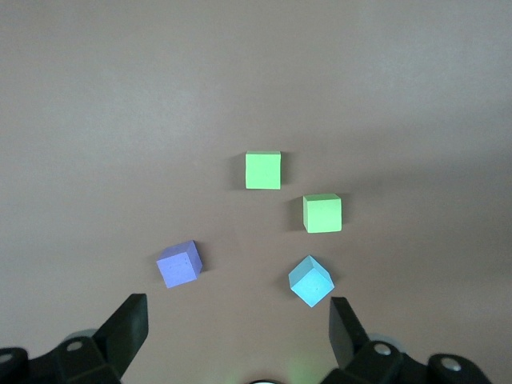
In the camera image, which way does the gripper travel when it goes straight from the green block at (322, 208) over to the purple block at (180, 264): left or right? left
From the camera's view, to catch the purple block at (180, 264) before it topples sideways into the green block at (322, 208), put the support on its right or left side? right
